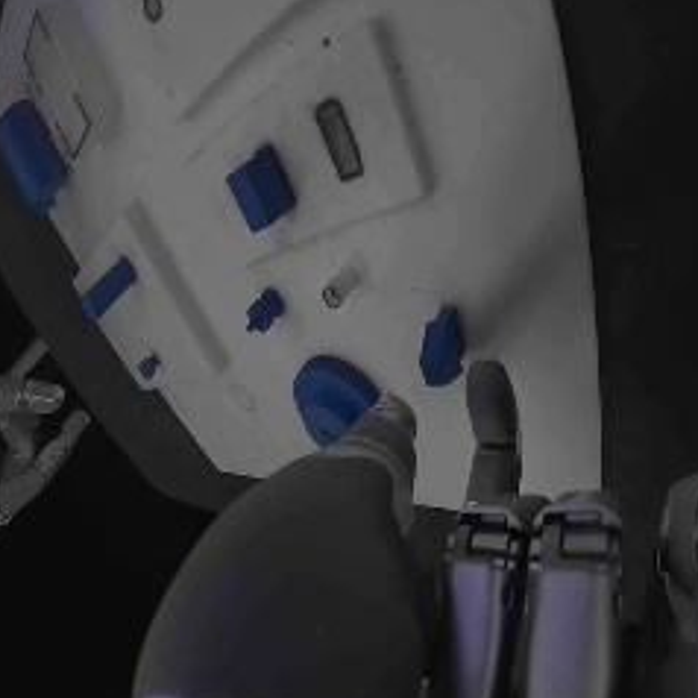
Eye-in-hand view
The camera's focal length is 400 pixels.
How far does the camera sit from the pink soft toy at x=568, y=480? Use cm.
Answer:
Pink soft toy not found
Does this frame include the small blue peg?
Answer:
Yes
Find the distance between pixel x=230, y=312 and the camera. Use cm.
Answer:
About 23.6 cm
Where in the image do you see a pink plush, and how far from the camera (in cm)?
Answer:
No pink plush in this image
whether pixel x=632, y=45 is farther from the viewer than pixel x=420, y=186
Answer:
No
